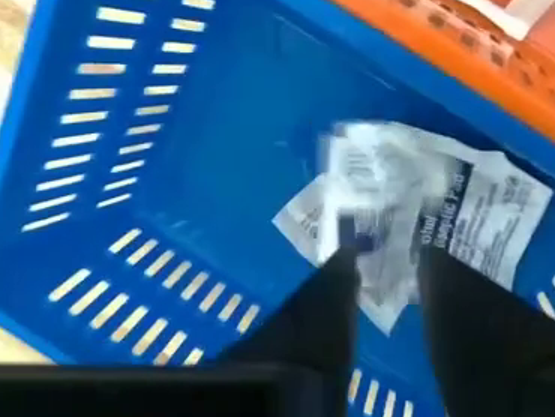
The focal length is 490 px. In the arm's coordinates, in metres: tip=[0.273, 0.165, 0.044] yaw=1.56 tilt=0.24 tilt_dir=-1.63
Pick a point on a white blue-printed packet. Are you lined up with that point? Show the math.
White blue-printed packet: at (366, 194)
Going straight down, the gripper lands at: (404, 201)
Error right in the picture ≈ -0.011 m
Error up in the picture ≈ 0.002 m
Picture right, in the arm's axes = (cos(yaw), sin(yaw)) = (cos(1.56), sin(1.56)) = (0.011, 1.000)
Picture up, in the arm's axes = (-sin(yaw), cos(yaw)) = (-1.000, 0.011)
Move = error right × picture right + error up × picture up = -0.011 × (0.011, 1.000) + 0.002 × (-1.000, 0.011) = (-0.002, -0.011) m
Target = tip + move = (0.273, 0.165) + (-0.002, -0.011) = (0.271, 0.154) m
Length of the move = √((-0.002)² + (-0.011)²) = 0.011 m
Lined up (within 0.02 m)? 0.011 < 0.02, so yes
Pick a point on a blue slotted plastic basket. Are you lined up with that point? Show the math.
Blue slotted plastic basket: at (126, 147)
Going straight down, the gripper lands at: (404, 201)
Error right in the picture ≈ -0.082 m
Error up in the picture ≈ 0.014 m
Picture right, in the arm's axes = (cos(yaw), sin(yaw)) = (cos(1.56), sin(1.56)) = (0.011, 1.000)
Picture up, in the arm's axes = (-sin(yaw), cos(yaw)) = (-1.000, 0.011)
Move = error right × picture right + error up × picture up = -0.082 × (0.011, 1.000) + 0.014 × (-1.000, 0.011) = (-0.015, -0.082) m
Target = tip + move = (0.273, 0.165) + (-0.015, -0.082) = (0.258, 0.083) m
Length of the move = √((-0.015)² + (-0.082)²) = 0.083 m
Lined up (within 0.02 m)? 0.083 ≥ 0.02, so no
